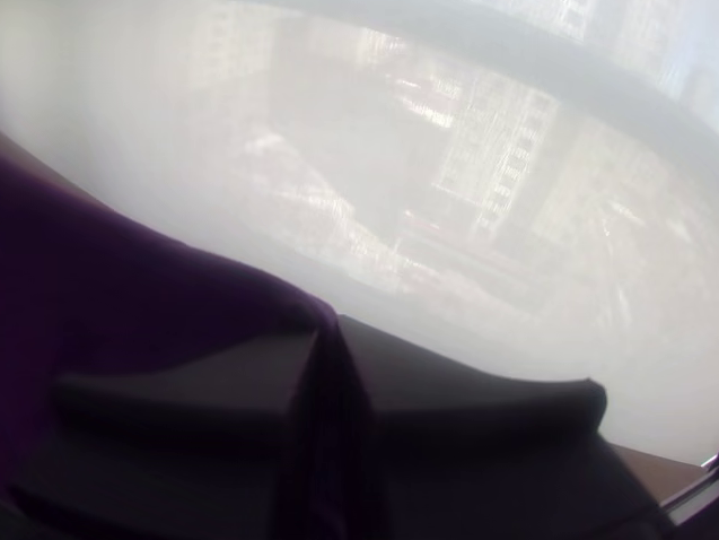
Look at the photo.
* **the spot at 436,19 z distance from camera:** 293 mm
* **camera range to the spot at 177,94:** 446 mm
* **greater camera distance (the spot at 356,223, the spot at 554,40):** the spot at 356,223
* **viewer distance to the spot at 628,392:** 422 mm
